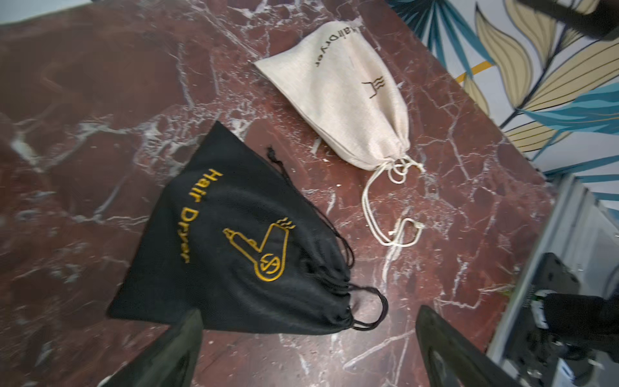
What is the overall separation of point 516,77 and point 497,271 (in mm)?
377

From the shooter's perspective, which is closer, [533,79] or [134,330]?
[134,330]

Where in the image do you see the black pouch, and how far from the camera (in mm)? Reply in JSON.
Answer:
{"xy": [235, 252], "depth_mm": 201}

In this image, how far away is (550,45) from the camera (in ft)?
1.28

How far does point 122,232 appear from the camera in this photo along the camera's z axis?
23.8 centimetres

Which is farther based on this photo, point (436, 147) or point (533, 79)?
point (533, 79)

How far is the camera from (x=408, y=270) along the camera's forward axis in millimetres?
309

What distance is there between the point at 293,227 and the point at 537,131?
1.950ft

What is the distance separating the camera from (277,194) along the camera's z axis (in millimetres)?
225

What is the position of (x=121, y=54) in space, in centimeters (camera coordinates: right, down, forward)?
(-25.5, -17.6, 29.4)

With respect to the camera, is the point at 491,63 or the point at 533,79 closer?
the point at 533,79

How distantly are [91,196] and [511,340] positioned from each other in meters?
0.57

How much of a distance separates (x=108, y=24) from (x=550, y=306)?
2.409 feet

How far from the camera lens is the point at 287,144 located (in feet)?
1.04

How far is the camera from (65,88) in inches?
10.41

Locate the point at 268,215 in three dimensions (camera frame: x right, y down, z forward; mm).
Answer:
(-40, 21, 214)

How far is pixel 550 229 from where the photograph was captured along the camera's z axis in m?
0.40

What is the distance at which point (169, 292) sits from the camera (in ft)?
0.67
